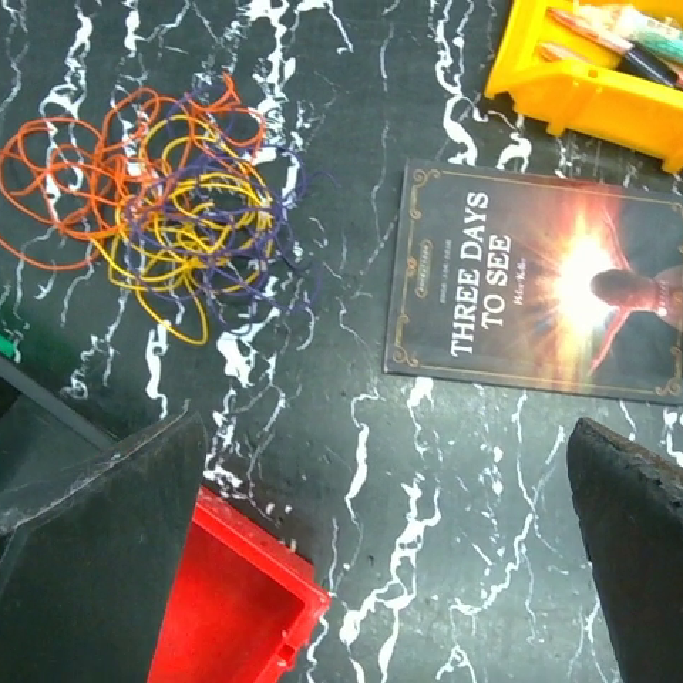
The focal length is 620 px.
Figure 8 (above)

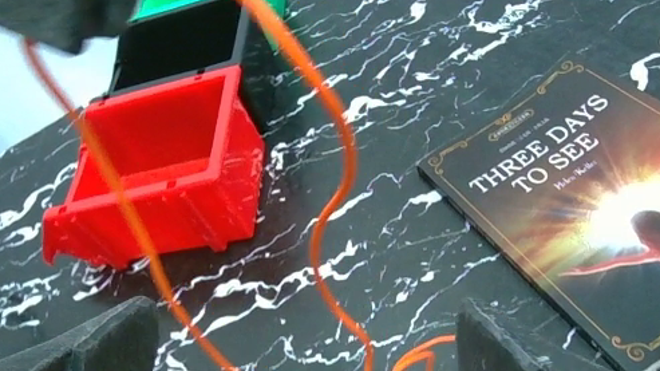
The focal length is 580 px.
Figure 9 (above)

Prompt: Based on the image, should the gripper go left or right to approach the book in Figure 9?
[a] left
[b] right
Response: [b]

